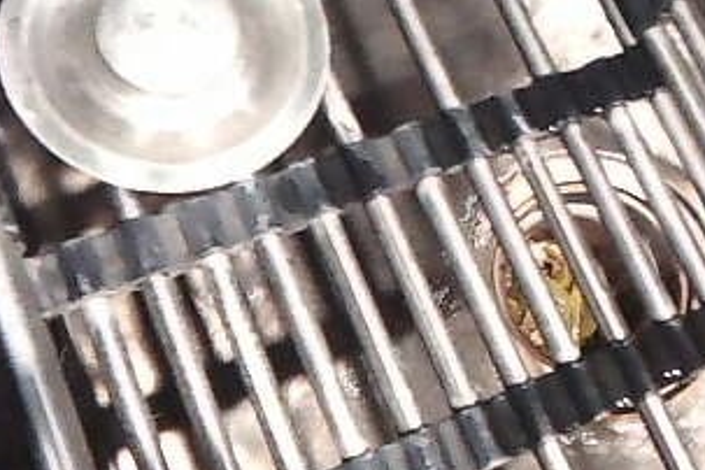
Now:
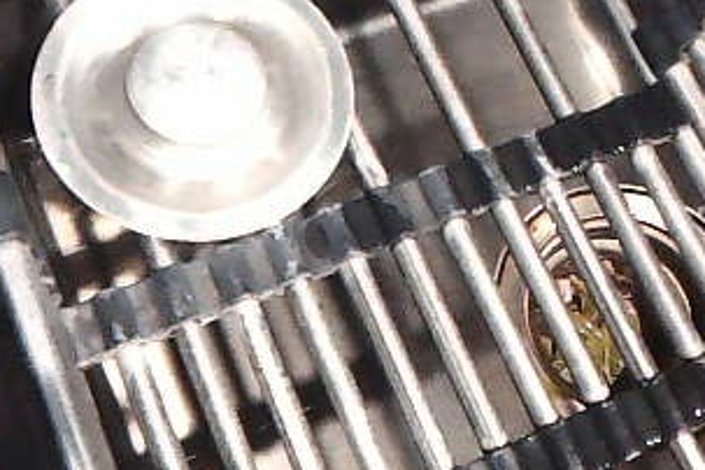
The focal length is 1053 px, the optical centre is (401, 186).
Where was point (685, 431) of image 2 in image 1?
[653, 393]
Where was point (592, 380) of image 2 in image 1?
[563, 341]
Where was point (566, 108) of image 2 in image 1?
[544, 67]
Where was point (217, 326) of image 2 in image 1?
[185, 280]
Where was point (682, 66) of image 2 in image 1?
[662, 27]
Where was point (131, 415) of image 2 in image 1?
[95, 368]
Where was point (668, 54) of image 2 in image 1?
[648, 15]
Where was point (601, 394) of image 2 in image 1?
[572, 355]
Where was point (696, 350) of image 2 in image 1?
[667, 312]
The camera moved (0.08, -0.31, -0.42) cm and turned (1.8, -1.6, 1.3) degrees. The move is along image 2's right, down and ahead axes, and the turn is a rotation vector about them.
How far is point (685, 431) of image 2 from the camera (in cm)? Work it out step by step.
Match in image 1: (653, 393)
Lens distortion: small
Corrected for the turn = (653, 393) rotated by (-1.8, 1.6, -1.3) degrees = (691, 423)
Parallax in y = 423 − 431 = -8 px, too small to triangulate
Estimated depth ≈ 29.1 cm
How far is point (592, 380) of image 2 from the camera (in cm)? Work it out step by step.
Match in image 1: (563, 341)
Lens distortion: small
Corrected for the turn = (563, 341) rotated by (-1.8, 1.6, -1.3) degrees = (598, 372)
Parallax in y = 372 − 380 = -8 px, too small to triangulate
Estimated depth ≈ 29.1 cm
